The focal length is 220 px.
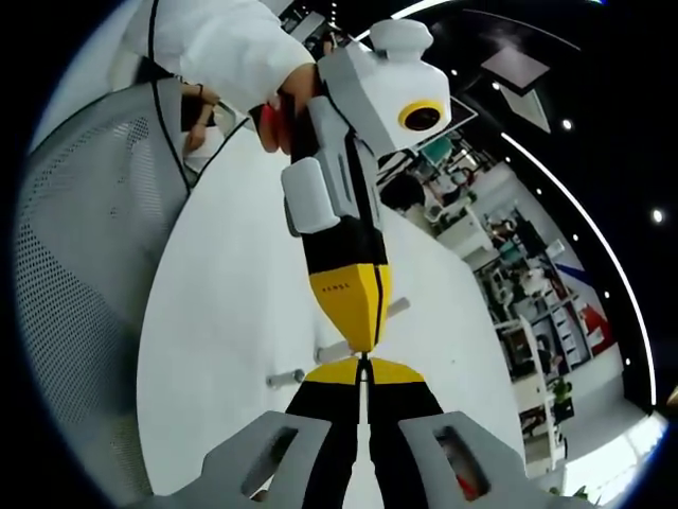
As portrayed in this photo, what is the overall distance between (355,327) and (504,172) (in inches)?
256.83

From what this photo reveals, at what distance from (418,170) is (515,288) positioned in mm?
3269

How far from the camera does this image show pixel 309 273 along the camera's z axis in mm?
101

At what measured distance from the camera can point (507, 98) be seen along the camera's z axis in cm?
215.1

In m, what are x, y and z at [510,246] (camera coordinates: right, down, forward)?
(2.736, -0.229, 3.228)

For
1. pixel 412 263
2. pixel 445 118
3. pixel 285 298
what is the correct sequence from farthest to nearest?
pixel 412 263 > pixel 285 298 > pixel 445 118

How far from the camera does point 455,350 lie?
1.638 feet

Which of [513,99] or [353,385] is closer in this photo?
[353,385]

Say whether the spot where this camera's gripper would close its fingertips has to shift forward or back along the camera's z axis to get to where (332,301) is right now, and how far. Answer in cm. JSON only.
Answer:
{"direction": "back", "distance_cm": 2.6}

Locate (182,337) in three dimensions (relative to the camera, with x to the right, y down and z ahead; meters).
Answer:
(-0.165, 0.075, 0.161)

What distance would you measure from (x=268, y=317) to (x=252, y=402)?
10.2cm

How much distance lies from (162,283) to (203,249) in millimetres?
70

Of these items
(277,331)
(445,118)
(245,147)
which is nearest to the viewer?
(445,118)

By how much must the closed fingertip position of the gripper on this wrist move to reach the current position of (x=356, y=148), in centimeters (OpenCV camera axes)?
(-0.2, -13.2, 0.5)

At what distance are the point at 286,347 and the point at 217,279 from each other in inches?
4.38

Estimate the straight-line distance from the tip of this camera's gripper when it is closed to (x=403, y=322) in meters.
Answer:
0.309

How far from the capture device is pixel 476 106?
133.7cm

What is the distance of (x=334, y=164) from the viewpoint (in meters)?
0.092

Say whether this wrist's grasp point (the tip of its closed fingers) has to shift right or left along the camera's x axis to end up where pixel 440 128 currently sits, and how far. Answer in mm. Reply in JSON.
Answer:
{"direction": "right", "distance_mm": 53}

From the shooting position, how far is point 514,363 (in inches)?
121.76

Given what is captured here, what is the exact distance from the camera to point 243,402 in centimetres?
16.7

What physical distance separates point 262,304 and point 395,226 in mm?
489

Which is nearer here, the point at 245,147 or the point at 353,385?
the point at 353,385

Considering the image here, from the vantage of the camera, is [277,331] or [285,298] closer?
[277,331]

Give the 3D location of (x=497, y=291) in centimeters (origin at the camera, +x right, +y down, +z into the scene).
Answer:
(276.3, 60.2, 364.6)

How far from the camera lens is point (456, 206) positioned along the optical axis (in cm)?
328.4

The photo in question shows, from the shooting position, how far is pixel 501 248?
3349mm
